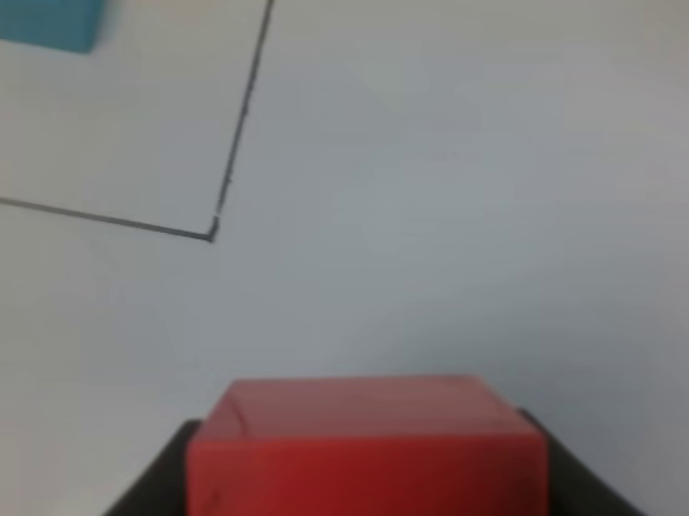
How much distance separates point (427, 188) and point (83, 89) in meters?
0.15

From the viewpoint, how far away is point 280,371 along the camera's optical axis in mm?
294

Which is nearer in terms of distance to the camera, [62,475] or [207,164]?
[62,475]

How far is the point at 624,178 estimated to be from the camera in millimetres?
322

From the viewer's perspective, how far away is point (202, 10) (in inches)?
13.37

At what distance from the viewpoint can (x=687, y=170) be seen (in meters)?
0.32

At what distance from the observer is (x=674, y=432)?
29.2 cm

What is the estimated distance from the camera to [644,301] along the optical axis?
306 mm

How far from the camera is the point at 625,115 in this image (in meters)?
0.33

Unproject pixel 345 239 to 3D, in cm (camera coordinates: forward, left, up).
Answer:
(31.0, -0.1, 0.7)

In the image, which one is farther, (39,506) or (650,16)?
(650,16)

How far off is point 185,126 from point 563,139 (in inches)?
6.26

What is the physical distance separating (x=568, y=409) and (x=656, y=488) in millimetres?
200

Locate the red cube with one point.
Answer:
(365, 468)

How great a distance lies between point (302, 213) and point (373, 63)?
76 millimetres

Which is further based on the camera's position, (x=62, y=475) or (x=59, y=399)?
(x=59, y=399)

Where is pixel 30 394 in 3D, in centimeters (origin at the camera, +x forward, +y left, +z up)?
(28.8, 11.8, -5.1)

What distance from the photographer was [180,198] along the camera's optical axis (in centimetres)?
31.3
